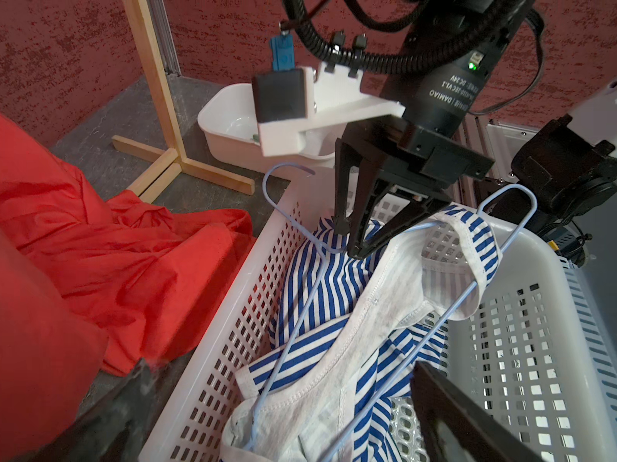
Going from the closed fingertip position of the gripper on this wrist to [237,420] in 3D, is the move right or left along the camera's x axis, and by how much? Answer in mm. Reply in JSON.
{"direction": "left", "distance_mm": 43}

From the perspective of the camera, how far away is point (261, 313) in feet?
0.805

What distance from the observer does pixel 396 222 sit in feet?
0.678

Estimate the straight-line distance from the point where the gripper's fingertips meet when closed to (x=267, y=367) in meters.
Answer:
0.125

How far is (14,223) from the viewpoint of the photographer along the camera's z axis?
0.772ft

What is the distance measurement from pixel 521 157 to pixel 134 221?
0.486 meters

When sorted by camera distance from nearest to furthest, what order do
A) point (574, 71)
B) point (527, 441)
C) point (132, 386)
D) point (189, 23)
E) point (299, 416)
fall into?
point (132, 386) → point (299, 416) → point (527, 441) → point (574, 71) → point (189, 23)

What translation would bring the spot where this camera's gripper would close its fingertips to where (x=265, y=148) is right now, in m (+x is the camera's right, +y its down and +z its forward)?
(-0.017, -0.096, 0.059)

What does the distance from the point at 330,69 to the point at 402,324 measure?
0.219 metres

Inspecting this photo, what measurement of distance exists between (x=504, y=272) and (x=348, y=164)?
0.679 feet

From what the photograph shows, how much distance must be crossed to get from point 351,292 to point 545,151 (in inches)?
11.02

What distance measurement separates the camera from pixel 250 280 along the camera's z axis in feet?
0.709

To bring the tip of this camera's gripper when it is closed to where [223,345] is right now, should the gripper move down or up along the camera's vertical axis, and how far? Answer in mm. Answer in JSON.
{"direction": "down", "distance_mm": 31}

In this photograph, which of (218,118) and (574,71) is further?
(574,71)

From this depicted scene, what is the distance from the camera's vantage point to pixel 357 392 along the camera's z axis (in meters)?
0.205

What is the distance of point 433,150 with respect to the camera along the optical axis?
15.2 cm

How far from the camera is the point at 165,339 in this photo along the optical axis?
0.248 metres

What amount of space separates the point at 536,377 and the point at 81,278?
0.411 m

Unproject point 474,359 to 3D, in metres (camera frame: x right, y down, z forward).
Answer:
(0.166, 0.122, 0.283)

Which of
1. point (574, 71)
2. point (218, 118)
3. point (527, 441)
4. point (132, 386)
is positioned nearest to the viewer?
point (132, 386)

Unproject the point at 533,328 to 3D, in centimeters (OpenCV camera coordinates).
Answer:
(19.3, 7.9, 24.7)

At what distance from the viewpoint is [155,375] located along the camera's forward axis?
25.0 cm

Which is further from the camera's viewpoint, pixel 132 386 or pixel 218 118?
pixel 218 118

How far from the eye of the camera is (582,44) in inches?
19.97

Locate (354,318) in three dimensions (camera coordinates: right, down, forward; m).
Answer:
(0.037, 0.070, 0.228)

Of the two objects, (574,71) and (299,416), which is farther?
(574,71)

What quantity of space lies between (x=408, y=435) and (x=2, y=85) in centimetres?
68.3
